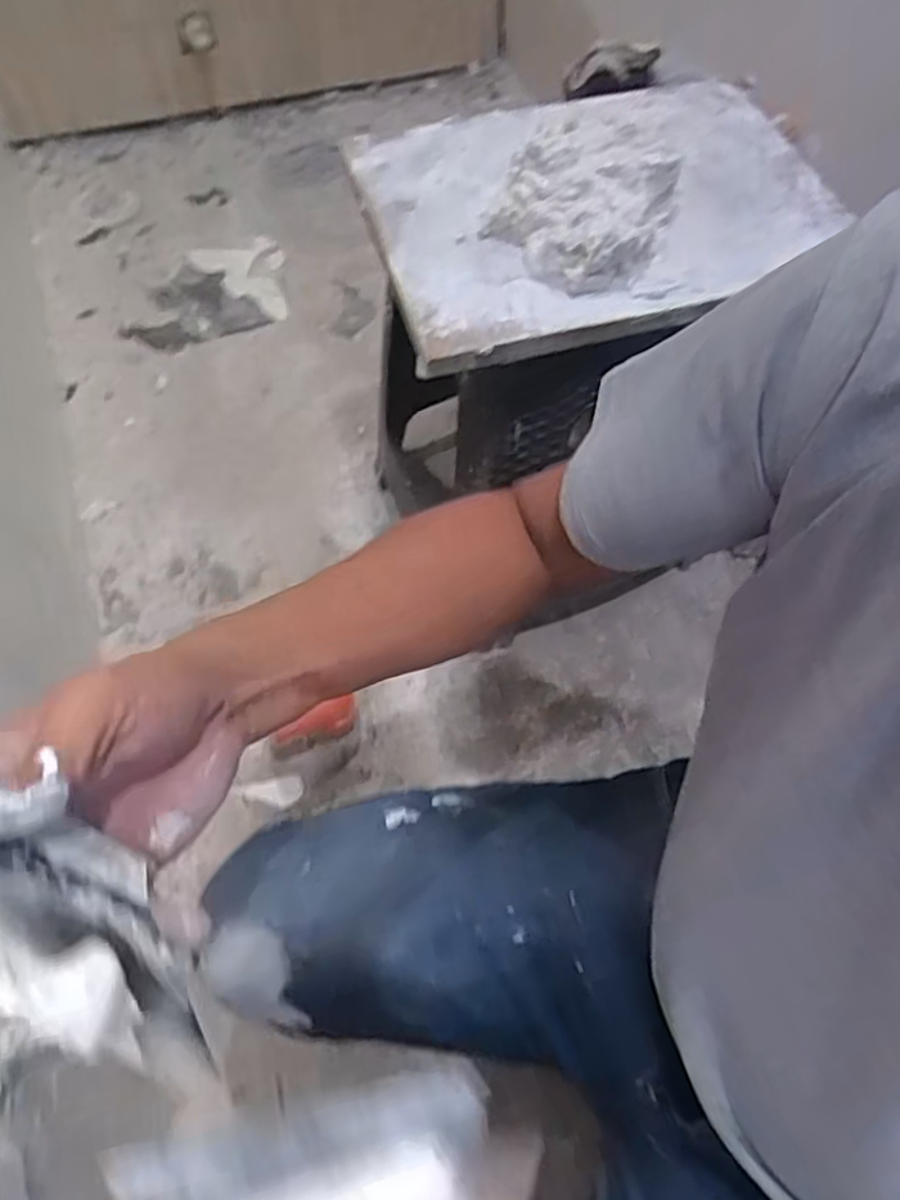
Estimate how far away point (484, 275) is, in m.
0.595
